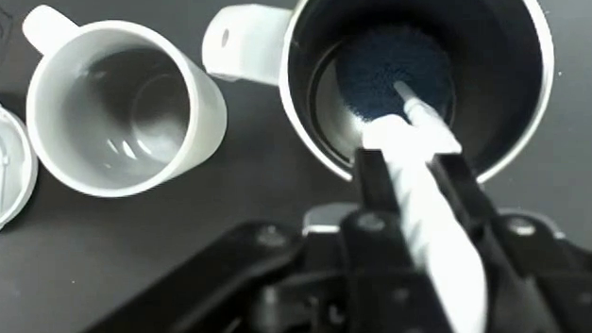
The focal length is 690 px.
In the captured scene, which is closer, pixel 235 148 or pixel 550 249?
pixel 550 249

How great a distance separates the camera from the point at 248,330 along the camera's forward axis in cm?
12.1

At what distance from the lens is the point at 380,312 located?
96mm

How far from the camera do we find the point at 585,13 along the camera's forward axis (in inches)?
17.23

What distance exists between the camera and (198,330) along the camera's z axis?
9.9cm

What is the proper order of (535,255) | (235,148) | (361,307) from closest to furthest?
(361,307)
(535,255)
(235,148)

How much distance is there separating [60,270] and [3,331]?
58 millimetres

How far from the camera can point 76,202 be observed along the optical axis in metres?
0.467

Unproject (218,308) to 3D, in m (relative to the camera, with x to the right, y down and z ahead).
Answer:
(-0.011, 0.021, 0.104)

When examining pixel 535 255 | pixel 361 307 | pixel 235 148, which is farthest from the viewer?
pixel 235 148

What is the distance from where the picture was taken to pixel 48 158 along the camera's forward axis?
332mm

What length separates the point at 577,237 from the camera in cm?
44.4

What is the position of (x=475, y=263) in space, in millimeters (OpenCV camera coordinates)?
(33, 18, 130)

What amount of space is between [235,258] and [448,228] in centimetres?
4.5

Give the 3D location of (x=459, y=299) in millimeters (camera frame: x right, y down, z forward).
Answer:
(29, 24, 126)

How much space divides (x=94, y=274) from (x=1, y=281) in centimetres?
6.6

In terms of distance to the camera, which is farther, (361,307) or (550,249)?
(550,249)

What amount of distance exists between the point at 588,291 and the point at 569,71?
1.217 feet

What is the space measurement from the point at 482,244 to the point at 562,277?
28mm

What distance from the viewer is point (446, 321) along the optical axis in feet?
0.313

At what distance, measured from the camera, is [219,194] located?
460 millimetres
